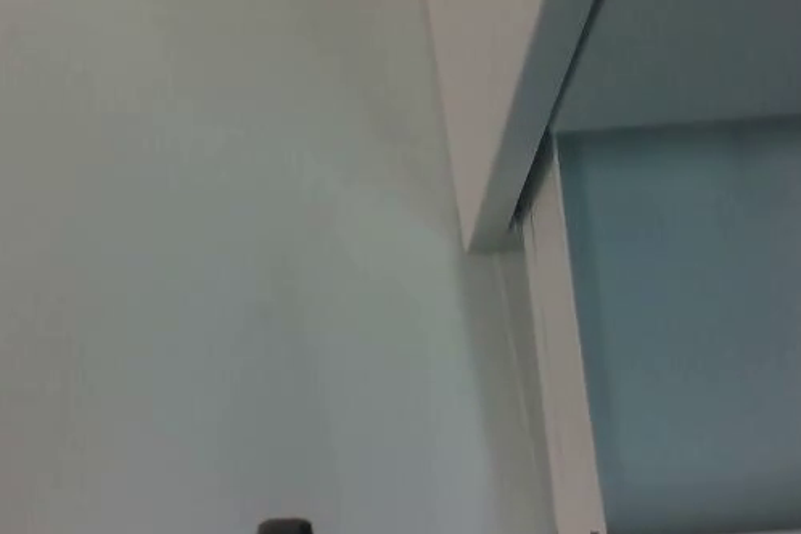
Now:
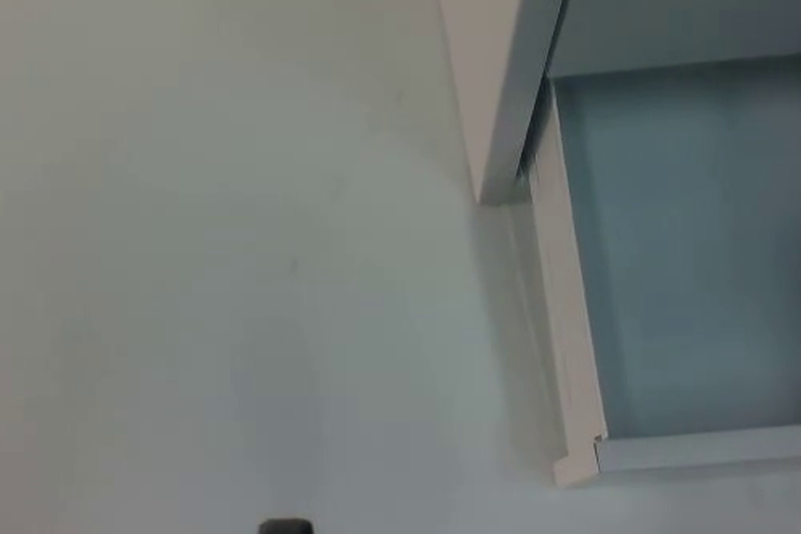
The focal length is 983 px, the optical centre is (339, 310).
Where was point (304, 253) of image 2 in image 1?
[277, 302]
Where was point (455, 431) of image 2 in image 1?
[436, 508]
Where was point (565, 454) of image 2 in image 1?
out of view
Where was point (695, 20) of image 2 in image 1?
[717, 79]
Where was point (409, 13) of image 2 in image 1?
[398, 42]
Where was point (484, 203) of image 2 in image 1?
[474, 251]
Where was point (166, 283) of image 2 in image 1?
[125, 332]
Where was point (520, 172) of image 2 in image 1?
[514, 221]
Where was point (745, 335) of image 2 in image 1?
[751, 412]
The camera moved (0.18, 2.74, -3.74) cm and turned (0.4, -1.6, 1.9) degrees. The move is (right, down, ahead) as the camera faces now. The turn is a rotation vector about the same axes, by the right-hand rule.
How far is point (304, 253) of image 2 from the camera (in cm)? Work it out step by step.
In image 1: (277, 302)
Lens distortion: small
With the camera's turn undone = (277, 302) rotated by (-0.4, 1.6, -1.9) degrees = (304, 310)
Disparity in y = 310 − 253 = 57 px
Pixels from centre = 310 − 310 = 0 px
Depth = (focal length × move down − pixels from centre × move ahead) ÷ disparity = (983 × 2.74 − 0 × (-3.74)) ÷ 57 = (2693.42 − 0) ÷ 57 = 2693.42 ÷ 57 = 47.3 cm
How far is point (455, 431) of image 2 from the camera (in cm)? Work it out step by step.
In image 1: (436, 508)
Lens distortion: small
With the camera's turn undone = (436, 508) rotated by (-0.4, 1.6, -1.9) degrees = (471, 512)
Disparity in y = 512 − 431 = 81 px
Pixels from centre = 512 − 310 = 202 px
Depth = (focal length × move down − pixels from centre × move ahead) ÷ disparity = (983 × 2.74 − 202 × (-3.74)) ÷ 81 = (2693.42 − (-755.48)) ÷ 81 = 3448.9 ÷ 81 = 42.6 cm
